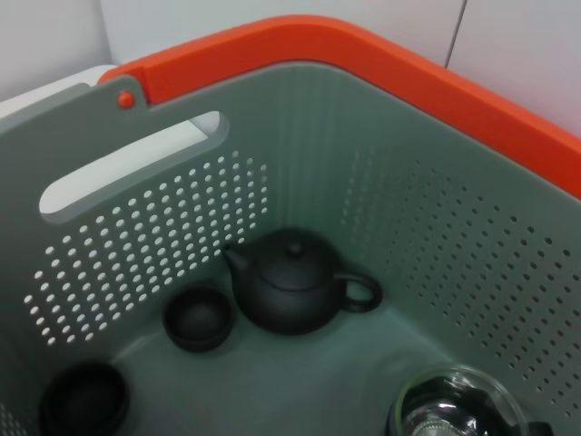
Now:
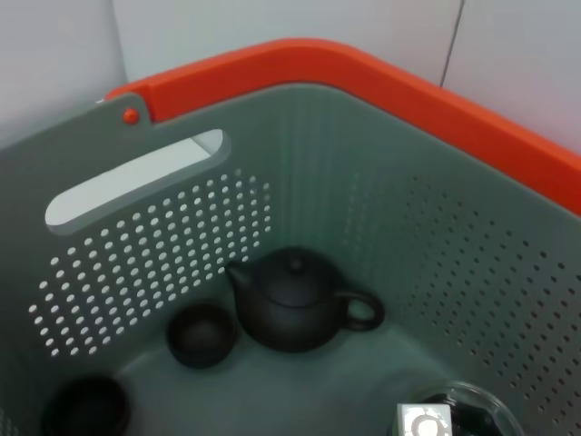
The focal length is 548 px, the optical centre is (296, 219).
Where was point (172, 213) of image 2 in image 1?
[168, 197]
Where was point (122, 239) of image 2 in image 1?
[117, 225]
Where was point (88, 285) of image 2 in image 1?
[84, 273]
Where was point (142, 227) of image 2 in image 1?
[138, 213]
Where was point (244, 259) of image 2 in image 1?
[240, 241]
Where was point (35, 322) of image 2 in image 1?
[31, 313]
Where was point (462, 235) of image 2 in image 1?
[465, 220]
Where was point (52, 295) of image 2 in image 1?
[47, 285]
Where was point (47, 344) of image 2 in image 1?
[43, 333]
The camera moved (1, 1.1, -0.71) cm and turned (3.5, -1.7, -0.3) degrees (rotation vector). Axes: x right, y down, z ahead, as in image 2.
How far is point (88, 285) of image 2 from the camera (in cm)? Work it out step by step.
Same point in image 1: (84, 273)
Lens distortion: small
Corrected for the turn = (84, 273) rotated by (-3.5, 1.7, 0.3) degrees = (101, 305)
Parallax in y = 305 − 285 = 20 px
Pixels from centre = 305 − 219 = 86 px
Depth = (focal length × move down − pixels from centre × move ahead) / parallax = (548 × 1.1 − 86 × (-0.71)) / 20 = (602.8 − (-61.06)) / 20 = 663.86 / 20 = 33.2 cm
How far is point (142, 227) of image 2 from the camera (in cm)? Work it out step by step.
Same point in image 1: (138, 213)
Lens distortion: small
Corrected for the turn = (138, 213) rotated by (-3.5, 1.7, 0.3) degrees = (155, 246)
Parallax in y = 246 − 227 = 19 px
Pixels from centre = 246 − 219 = 27 px
Depth = (focal length × move down − pixels from centre × move ahead) / parallax = (548 × 1.1 − 27 × (-0.71)) / 19 = (602.8 − (-19.17)) / 19 = 621.97 / 19 = 32.7 cm
